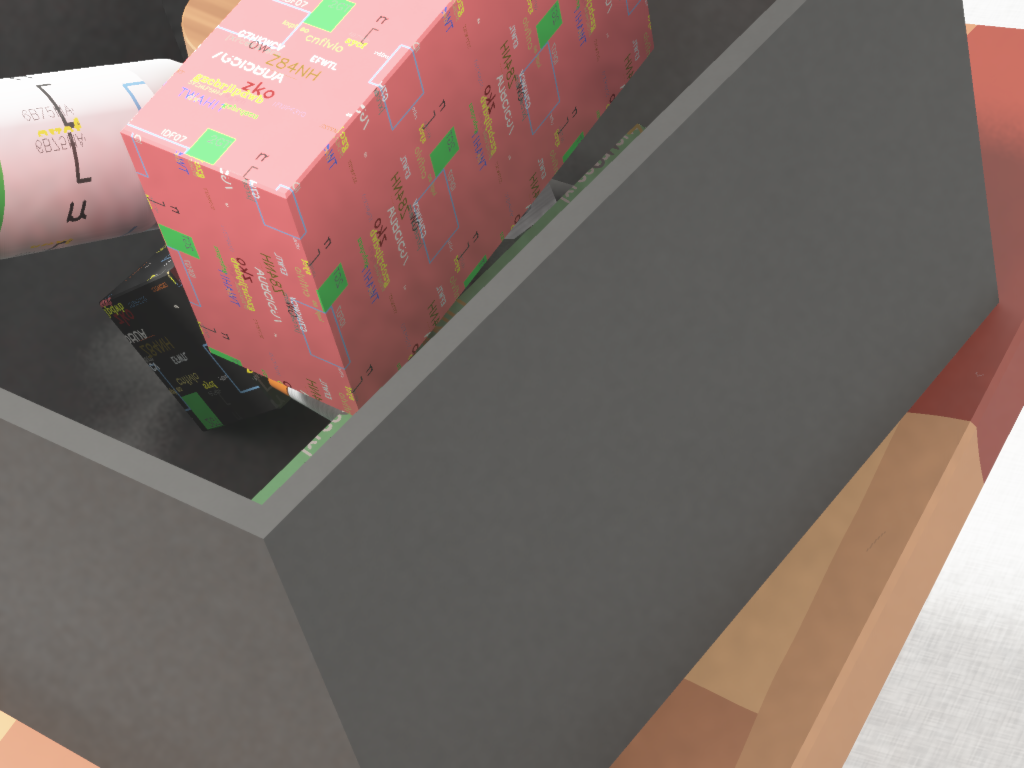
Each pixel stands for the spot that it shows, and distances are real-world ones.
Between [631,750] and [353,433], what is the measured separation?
17.7 cm

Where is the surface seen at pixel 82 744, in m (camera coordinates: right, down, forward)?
(-0.132, 0.111, 0.729)

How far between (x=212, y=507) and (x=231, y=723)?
0.334ft

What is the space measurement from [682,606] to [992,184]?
0.24m

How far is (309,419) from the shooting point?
0.83 meters

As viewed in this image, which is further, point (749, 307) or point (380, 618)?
point (749, 307)

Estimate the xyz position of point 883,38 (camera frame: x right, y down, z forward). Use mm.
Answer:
(108, -100, 689)

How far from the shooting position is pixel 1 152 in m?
0.77

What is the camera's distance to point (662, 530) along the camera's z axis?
67.3cm

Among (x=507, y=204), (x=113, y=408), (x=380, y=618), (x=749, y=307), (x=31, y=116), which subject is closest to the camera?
(x=380, y=618)

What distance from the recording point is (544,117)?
718mm

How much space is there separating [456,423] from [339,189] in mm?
87

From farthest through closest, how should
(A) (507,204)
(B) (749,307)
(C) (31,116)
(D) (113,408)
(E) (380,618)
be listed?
(D) (113,408) > (C) (31,116) > (A) (507,204) > (B) (749,307) > (E) (380,618)

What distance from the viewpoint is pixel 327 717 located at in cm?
58.6

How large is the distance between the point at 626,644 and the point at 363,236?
13.8 centimetres

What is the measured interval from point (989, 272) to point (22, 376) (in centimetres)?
35.7

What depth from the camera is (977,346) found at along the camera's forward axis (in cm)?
78.4

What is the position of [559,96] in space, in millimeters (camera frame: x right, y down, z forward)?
(14, -88, 721)

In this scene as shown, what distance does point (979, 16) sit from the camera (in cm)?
202.5

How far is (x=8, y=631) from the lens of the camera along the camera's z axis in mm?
703

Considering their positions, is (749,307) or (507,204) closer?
(749,307)

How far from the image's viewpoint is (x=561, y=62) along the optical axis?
28.14 inches
